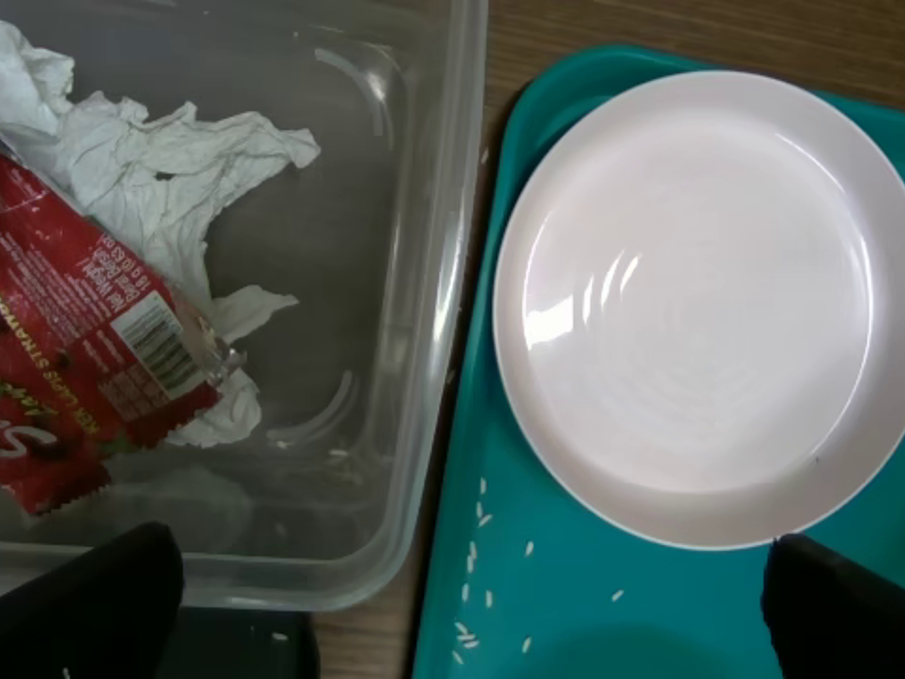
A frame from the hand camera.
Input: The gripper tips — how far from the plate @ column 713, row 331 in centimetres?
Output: 19.8 cm
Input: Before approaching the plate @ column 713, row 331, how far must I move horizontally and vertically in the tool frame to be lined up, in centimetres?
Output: 10.2 cm right, 3.8 cm down
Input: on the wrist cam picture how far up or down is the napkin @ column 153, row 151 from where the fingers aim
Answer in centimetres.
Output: 4.2 cm up
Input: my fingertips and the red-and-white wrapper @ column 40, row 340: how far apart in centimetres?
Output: 15.4 cm
